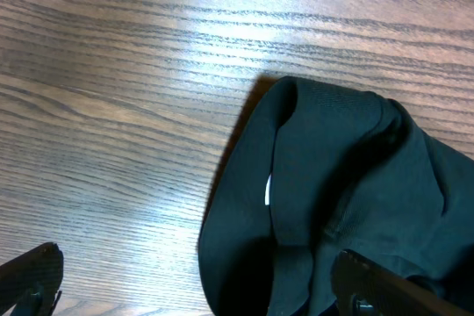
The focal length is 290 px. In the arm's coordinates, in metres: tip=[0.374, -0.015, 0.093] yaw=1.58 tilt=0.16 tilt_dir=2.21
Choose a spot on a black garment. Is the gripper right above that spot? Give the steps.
Black garment: pixel (375, 192)
Spot straight below the gripper: (178, 156)
Gap right in the image ≈ 0.134 m
Gap up in the image ≈ -0.024 m
Image right, in the arm's axes = (cos(yaw), sin(yaw)) = (cos(1.58), sin(1.58)) = (-0.009, 1.000)
Image up, in the arm's axes = (-sin(yaw), cos(yaw)) = (-1.000, -0.009)
Move = gap right × image right + gap up × image up = 0.134 × (-0.009, 1.000) + (-0.024) × (-1.000, -0.009) = (0.023, 0.134) m
Goal = tip + move = (0.374, -0.015) + (0.023, 0.134) = (0.397, 0.119) m
Length of the move = √(0.023² + 0.134²) = 0.136 m
Lined up (within 0.02 m)? 0.136 ≥ 0.02, so no
